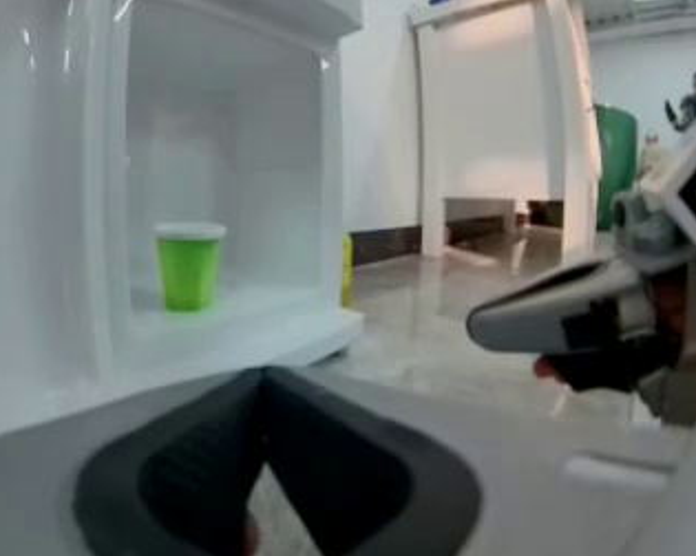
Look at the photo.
Q1. What's the depth of the point at (334, 268) in this frame?
A1. Approximately 0.410 metres.

Q2. what depth is the point at (78, 43) at
A2. Approximately 0.118 metres.

Q3. I want to know how far the point at (264, 292) is from the camera.
A3. Approximately 0.391 metres.

Q4. depth from camera for the point at (32, 418)
A4. Approximately 0.132 metres.

